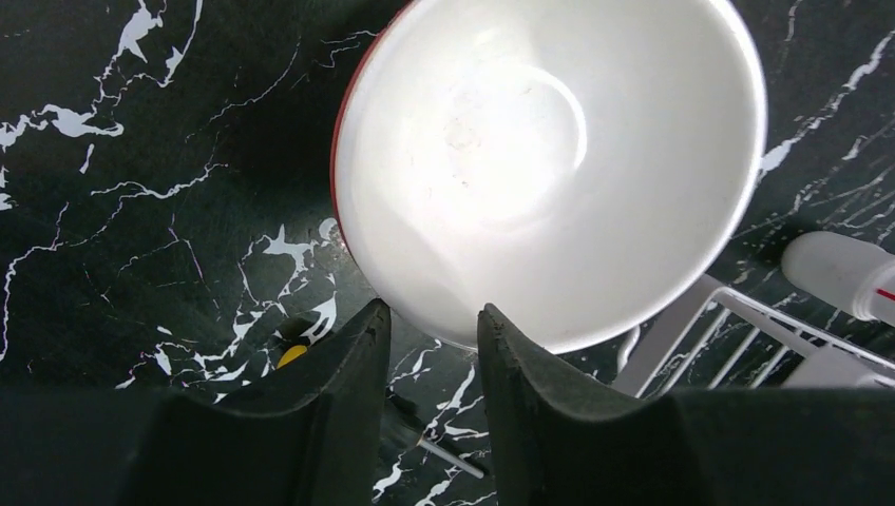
The along-axis distance from the fingertips to the round white ceramic bowl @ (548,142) works out to 51 millimeters.
The distance from the camera to the dish rack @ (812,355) comes out to 150 millimeters.
The TCP must translate sideways to align with the round white ceramic bowl, by 41 millimeters right.
